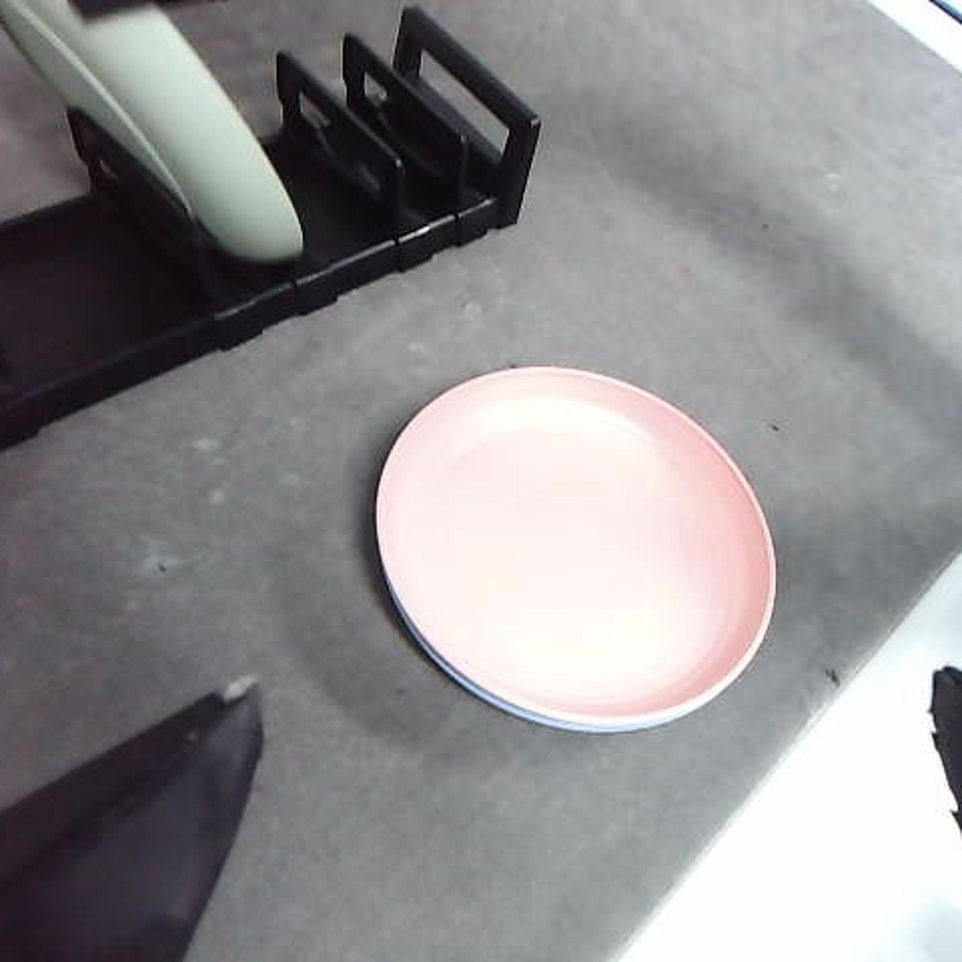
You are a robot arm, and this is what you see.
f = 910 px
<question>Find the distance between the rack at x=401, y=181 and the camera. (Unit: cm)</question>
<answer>49.0</answer>
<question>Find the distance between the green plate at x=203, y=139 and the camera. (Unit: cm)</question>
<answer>35.2</answer>
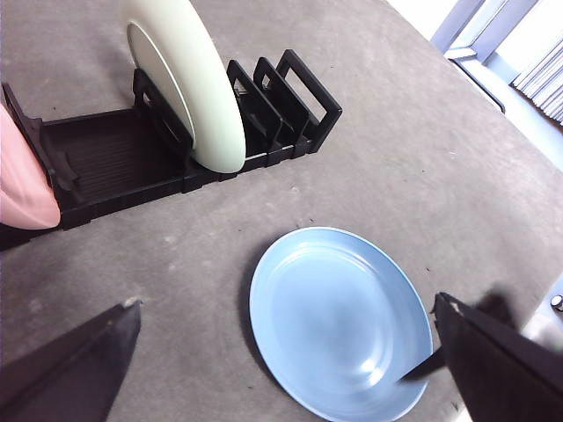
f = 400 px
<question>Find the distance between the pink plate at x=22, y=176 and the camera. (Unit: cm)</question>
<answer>34.5</answer>
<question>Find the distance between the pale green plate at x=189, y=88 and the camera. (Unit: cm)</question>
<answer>31.5</answer>
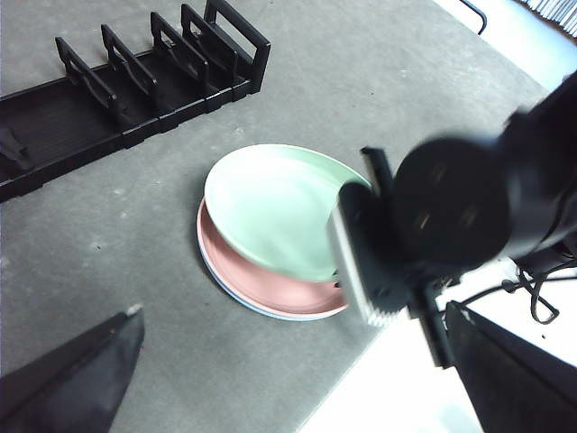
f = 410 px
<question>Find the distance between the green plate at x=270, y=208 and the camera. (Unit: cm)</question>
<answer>45.5</answer>
